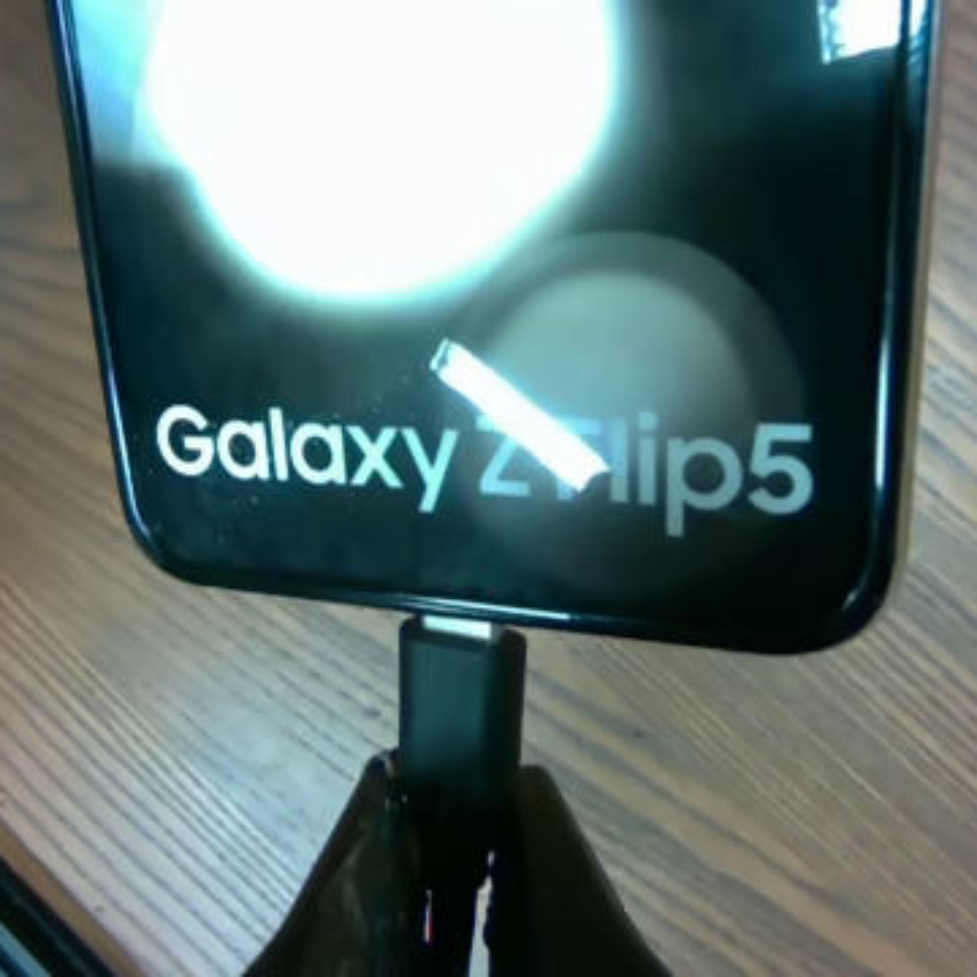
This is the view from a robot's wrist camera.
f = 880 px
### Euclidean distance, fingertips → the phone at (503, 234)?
6.0 centimetres.

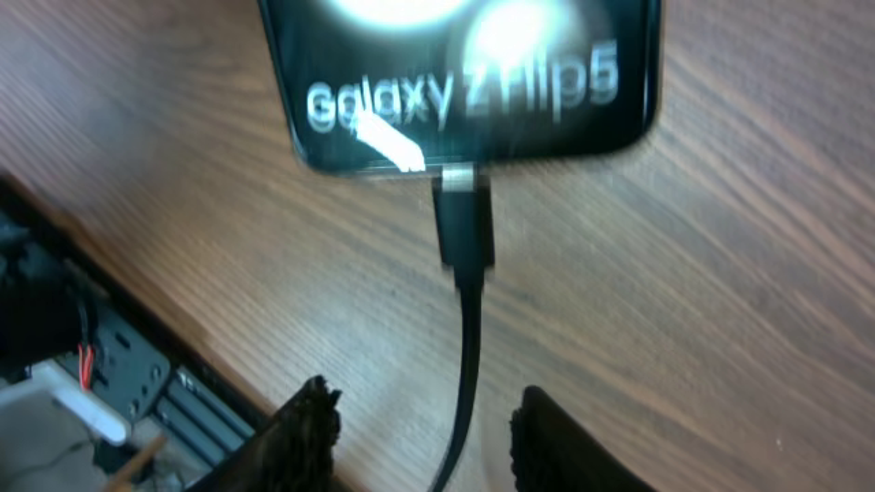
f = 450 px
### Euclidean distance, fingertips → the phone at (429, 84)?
6.5 centimetres.

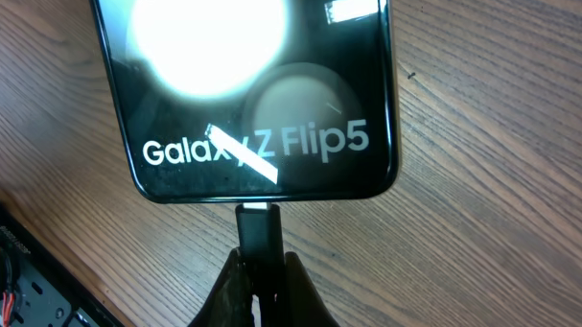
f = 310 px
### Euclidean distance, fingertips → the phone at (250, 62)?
6.1 centimetres.

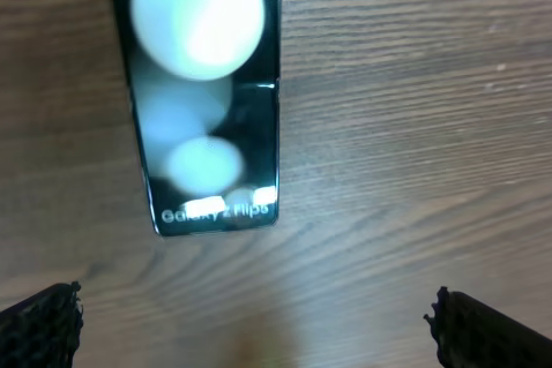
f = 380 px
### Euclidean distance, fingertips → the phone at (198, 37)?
12.0 centimetres.

